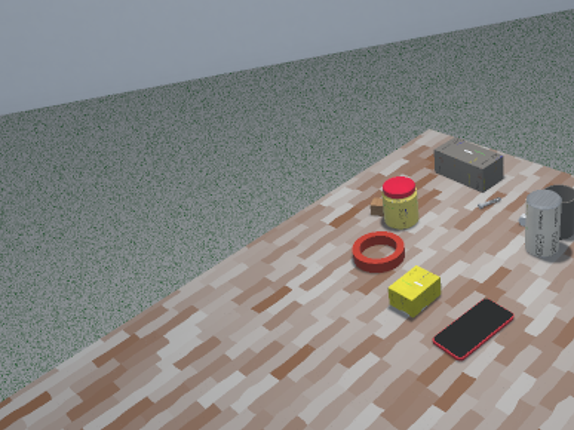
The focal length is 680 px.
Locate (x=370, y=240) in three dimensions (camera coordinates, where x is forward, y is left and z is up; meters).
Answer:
(1.399, -0.175, -0.054)

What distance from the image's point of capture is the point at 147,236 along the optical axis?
2889 millimetres

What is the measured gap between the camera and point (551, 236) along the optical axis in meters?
1.25

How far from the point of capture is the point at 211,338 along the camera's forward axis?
49.92 inches

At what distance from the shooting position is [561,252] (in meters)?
1.28

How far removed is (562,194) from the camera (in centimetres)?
132.7

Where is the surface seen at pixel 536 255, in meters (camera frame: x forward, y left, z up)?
(1.283, -0.489, -0.081)

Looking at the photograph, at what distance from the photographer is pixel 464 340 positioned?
3.727ft

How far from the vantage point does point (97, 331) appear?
2.45 m

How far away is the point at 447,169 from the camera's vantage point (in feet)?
5.12

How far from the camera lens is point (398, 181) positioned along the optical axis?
4.663 feet
